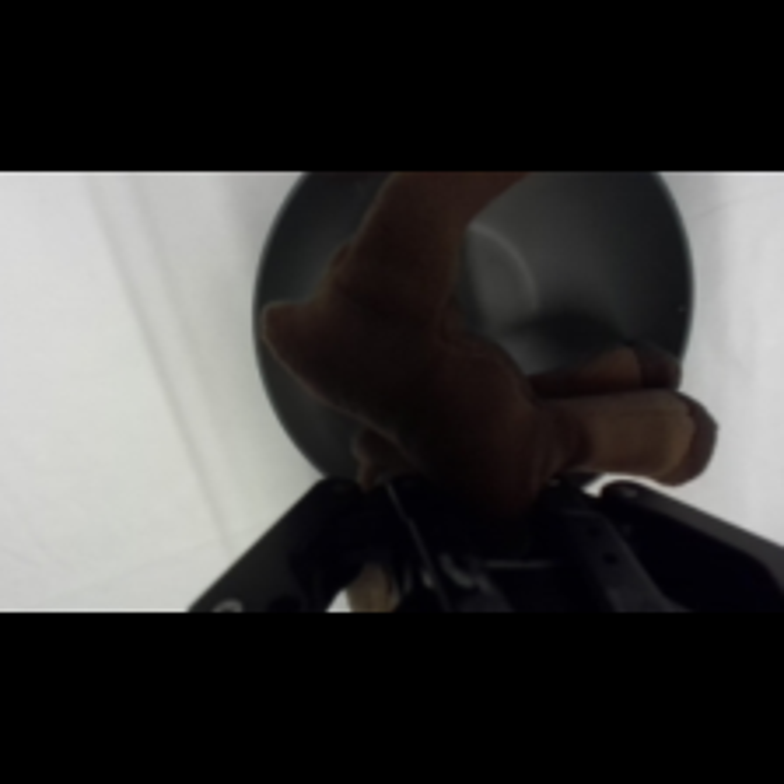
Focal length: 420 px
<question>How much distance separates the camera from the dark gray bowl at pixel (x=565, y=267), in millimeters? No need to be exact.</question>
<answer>196 mm</answer>
